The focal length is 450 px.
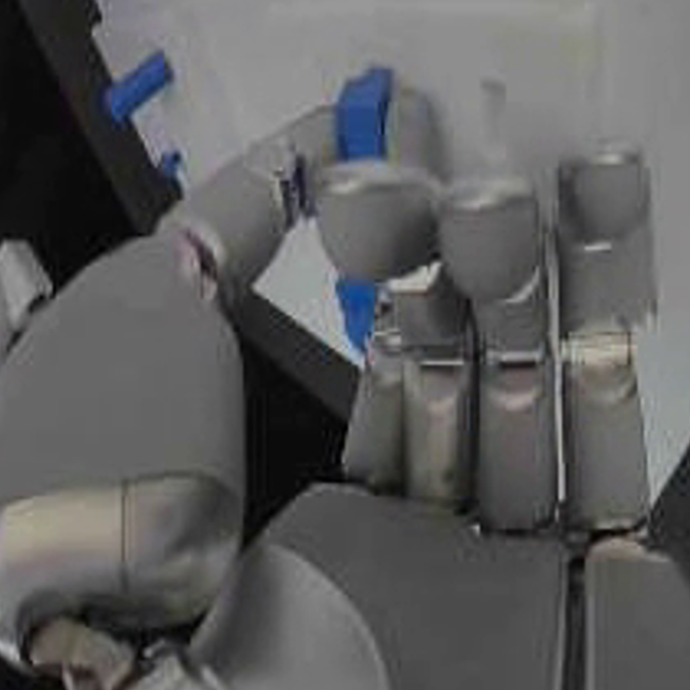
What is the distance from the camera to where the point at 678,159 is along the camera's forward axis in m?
0.088

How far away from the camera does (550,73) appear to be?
9.0 cm

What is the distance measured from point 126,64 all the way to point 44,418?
255 mm

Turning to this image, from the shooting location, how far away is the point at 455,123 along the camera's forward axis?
11.7cm

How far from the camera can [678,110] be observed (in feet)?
0.264

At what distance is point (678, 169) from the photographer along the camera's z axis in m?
0.089

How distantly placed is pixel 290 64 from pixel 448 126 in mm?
69

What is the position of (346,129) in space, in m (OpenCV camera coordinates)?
(0.001, -0.048, 0.119)

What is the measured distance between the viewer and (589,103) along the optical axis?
89 mm

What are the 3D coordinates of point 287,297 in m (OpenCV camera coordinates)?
(-0.043, -0.028, 0.333)

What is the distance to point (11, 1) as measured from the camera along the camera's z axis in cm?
42.2

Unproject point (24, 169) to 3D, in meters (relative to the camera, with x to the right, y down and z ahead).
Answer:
(-0.478, -0.190, 0.539)

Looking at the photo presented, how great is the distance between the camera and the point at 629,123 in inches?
3.58

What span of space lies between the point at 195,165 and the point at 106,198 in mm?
498

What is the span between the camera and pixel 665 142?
88mm
